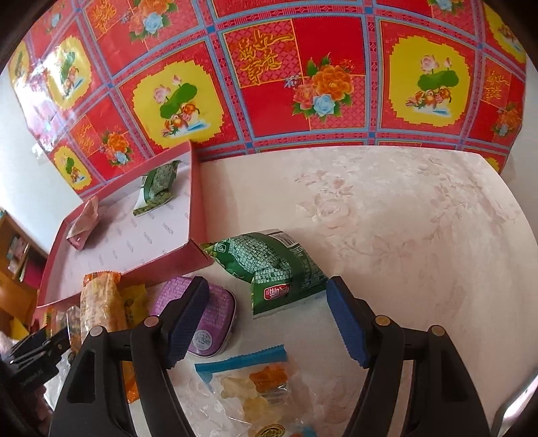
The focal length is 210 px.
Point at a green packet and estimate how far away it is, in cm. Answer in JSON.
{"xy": [269, 265], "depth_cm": 10.7}
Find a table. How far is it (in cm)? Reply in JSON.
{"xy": [386, 208], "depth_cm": 14.9}
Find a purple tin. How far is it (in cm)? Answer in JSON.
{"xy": [215, 312], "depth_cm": 11.2}
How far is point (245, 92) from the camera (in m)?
0.18
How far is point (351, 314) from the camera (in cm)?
7.5
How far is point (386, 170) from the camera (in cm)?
17.4
